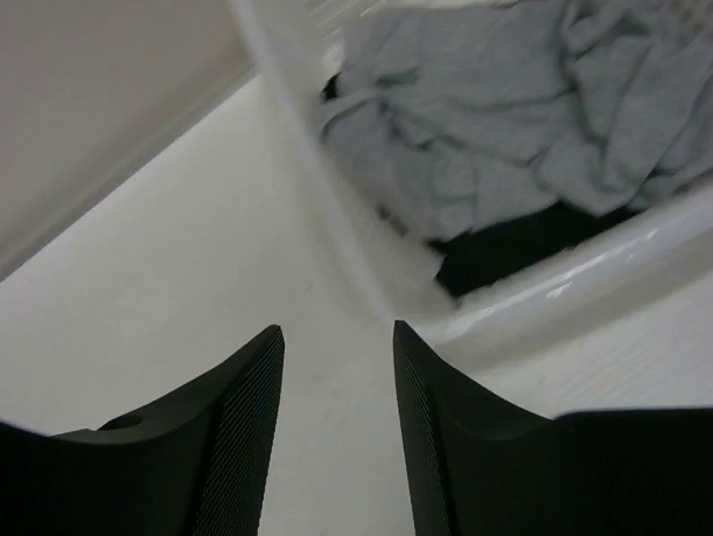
The distance from the camera to the crumpled light grey shirt at (x=501, y=96) is 0.341 m.
In camera coordinates, the white basket at (x=595, y=270) has a depth of 0.233 m.
The camera is separated from the black garment at (x=525, y=245) by 0.313 m.
The image puts the spot at (x=648, y=39) at a depth of 0.324 m.
The camera sees the spot at (x=78, y=132) at a depth of 0.457 m.
